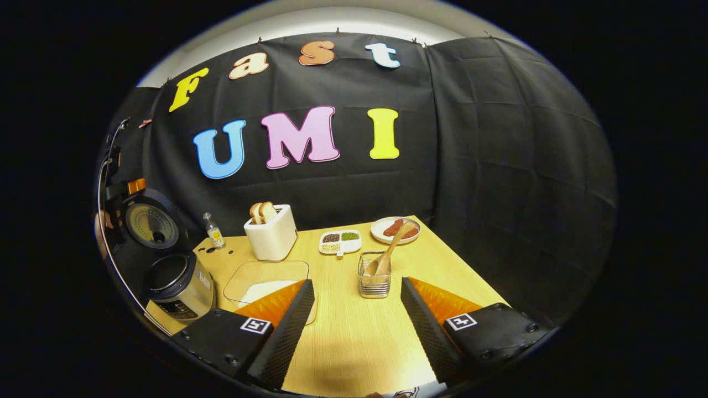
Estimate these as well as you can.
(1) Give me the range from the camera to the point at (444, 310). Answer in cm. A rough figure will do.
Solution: 8 centimetres
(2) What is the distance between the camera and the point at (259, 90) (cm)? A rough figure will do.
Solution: 59 centimetres
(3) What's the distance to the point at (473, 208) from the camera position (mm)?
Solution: 861 millimetres
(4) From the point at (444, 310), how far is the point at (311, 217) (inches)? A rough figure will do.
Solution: 33 inches
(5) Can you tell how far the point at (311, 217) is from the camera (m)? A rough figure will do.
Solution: 0.87 metres
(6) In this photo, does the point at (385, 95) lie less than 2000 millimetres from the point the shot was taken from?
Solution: yes
